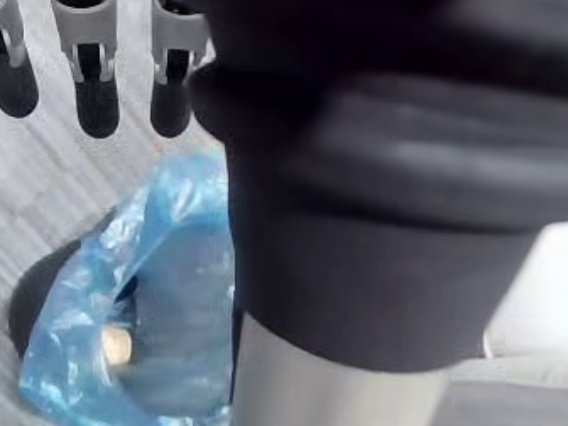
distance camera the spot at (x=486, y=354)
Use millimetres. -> 659 millimetres
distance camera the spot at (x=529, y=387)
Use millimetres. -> 613 millimetres
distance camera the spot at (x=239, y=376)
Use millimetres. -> 91 millimetres
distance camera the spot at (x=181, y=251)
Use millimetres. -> 555 millimetres
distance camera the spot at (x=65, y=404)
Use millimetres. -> 321 millimetres
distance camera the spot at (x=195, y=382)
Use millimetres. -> 506 millimetres
